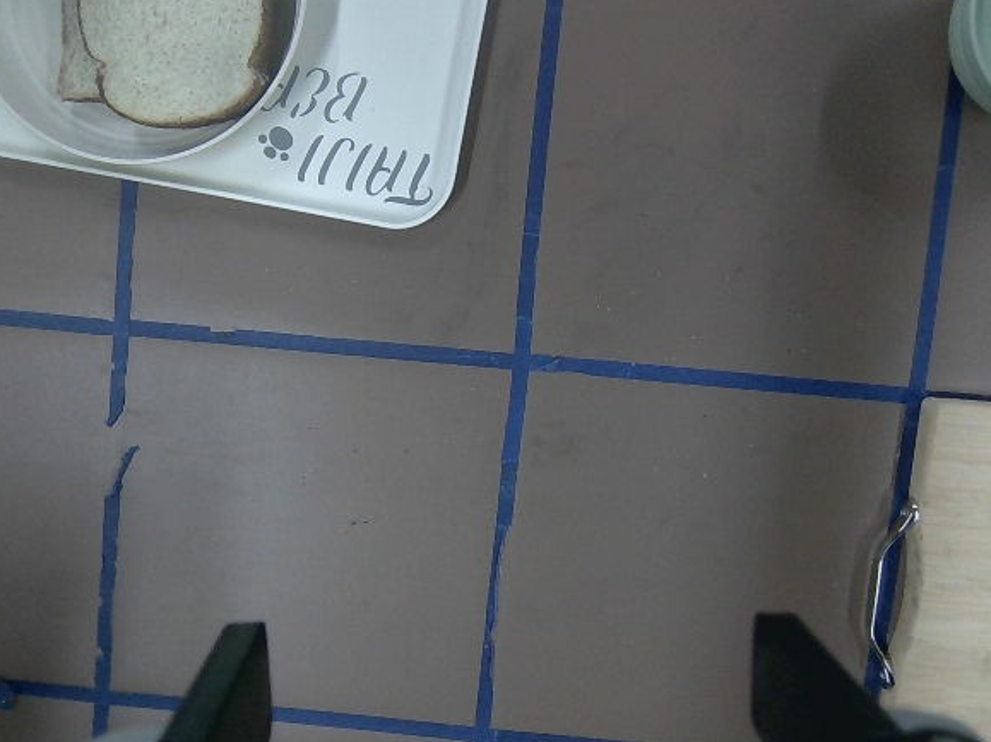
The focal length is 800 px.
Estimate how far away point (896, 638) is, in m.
0.483
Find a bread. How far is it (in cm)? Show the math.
Position in the image: (175, 23)
Edges: (81, 32), (267, 32)
Apparent size = 267 - 81 = 186 px
Actual size ≈ 10.6 cm
Depth = focal length · actual size / apparent size = 800 · 10.6 / 186 = 45.6 cm
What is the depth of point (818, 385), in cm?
47.8
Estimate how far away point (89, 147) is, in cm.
48.0
